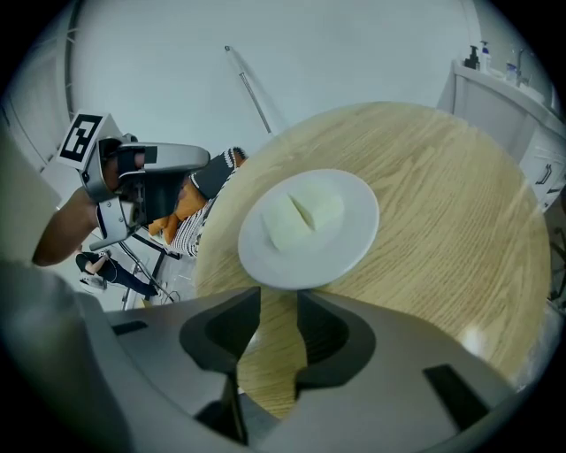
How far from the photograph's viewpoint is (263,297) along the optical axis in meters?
0.112

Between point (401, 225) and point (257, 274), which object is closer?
point (401, 225)

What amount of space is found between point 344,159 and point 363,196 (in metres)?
0.079

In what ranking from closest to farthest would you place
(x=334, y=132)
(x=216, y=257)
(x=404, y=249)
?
1. (x=404, y=249)
2. (x=216, y=257)
3. (x=334, y=132)

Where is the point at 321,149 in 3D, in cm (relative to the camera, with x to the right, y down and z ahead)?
(6.6, -12.5, 20.2)

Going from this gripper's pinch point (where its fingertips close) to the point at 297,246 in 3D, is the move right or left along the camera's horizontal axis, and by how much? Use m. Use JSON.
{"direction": "right", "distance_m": 0.021}

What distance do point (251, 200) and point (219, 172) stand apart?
89.1 centimetres

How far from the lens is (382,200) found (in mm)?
106

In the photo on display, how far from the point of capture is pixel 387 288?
7.1cm

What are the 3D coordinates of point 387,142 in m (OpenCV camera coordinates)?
(0.147, -0.114, 0.139)

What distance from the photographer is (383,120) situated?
0.171 metres

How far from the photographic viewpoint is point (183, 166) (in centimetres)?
11.7

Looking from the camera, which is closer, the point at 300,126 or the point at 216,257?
the point at 216,257

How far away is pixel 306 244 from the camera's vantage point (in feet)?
0.381

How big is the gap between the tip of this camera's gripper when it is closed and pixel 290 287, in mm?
15

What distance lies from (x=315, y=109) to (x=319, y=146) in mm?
552

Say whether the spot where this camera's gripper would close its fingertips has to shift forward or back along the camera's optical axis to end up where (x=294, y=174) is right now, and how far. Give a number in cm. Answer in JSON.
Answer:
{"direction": "forward", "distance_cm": 8.9}

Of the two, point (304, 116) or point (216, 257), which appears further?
point (304, 116)

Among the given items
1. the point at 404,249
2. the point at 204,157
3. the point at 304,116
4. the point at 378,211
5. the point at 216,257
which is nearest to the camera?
the point at 404,249

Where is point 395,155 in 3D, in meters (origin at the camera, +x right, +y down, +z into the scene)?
(0.139, -0.085, 0.123)

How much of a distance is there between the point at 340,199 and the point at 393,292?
0.297 feet

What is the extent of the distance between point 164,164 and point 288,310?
186 mm

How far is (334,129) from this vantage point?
0.225m

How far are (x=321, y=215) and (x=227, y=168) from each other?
94.3 centimetres

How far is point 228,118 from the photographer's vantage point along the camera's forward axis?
631 mm

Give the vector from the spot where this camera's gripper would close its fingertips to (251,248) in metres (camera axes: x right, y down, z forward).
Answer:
(-0.027, -0.027, 0.037)

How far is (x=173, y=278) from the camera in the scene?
152.2cm
